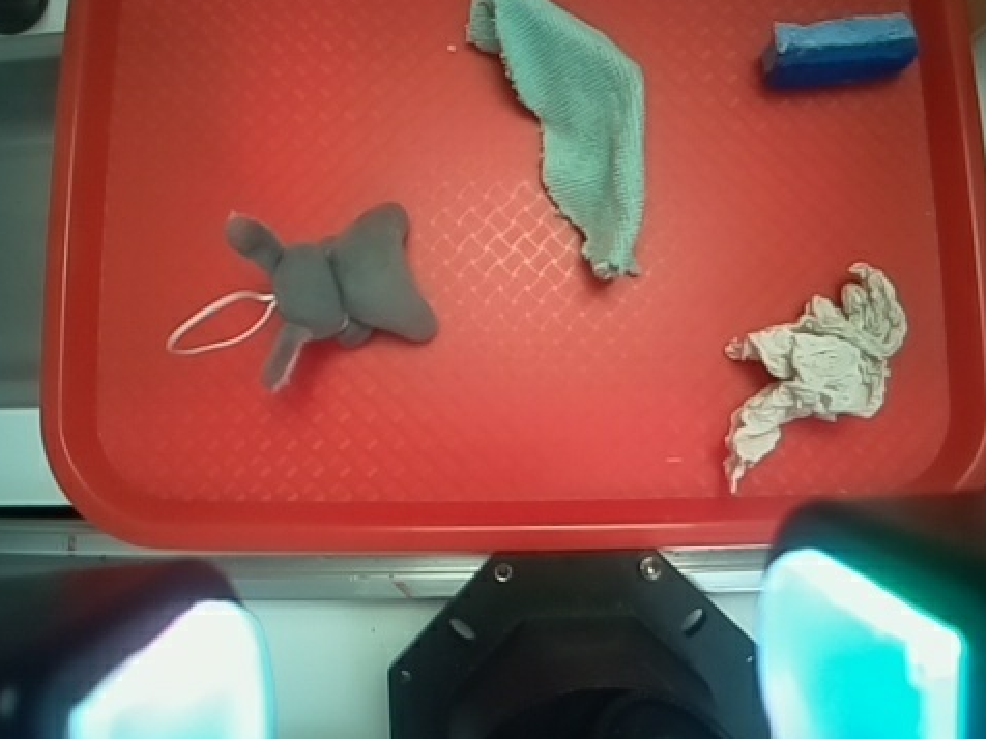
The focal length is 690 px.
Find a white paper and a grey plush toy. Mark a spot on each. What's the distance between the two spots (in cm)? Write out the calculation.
White paper: at (825, 361), depth ~ 26.7 cm
Grey plush toy: at (338, 290), depth ~ 27.3 cm
Offset across the image ~ 19.5 cm
Depth offset = 27.3 - 26.7 = 0.6 cm
Straight-line distance = sqrt(offset across the image**2 + depth offset**2) = sqrt(19.5**2 + 0.6**2) = 19.5 cm
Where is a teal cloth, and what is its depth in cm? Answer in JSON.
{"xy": [585, 110], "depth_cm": 28.4}
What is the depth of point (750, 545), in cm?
28.3
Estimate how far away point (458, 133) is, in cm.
30.4
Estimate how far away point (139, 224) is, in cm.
30.1
